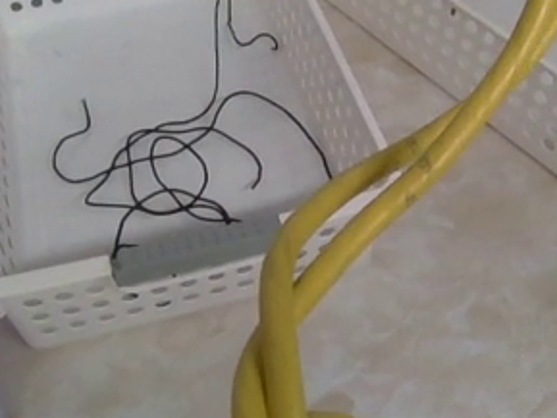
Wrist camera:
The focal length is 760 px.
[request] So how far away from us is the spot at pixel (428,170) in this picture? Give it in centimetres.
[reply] About 9.1 centimetres from the camera.
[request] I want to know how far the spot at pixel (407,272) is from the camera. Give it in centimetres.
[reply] About 43.3 centimetres from the camera.
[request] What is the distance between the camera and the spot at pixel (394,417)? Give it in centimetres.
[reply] It's roughly 38.3 centimetres from the lens.
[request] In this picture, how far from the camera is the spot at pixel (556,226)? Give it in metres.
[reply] I'd estimate 0.451 metres.
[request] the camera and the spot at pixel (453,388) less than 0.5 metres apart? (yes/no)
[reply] Yes.
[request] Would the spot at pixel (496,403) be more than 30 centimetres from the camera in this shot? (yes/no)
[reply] Yes.
